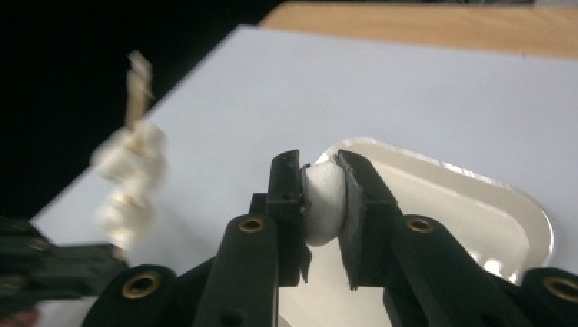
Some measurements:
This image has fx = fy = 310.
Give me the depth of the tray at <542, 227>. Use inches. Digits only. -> 6.5
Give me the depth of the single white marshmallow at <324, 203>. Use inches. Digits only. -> 3.6
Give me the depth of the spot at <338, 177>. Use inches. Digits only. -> 3.8
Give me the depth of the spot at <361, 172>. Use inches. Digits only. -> 3.6
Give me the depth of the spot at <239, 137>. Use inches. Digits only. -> 13.2
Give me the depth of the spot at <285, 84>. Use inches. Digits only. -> 14.1
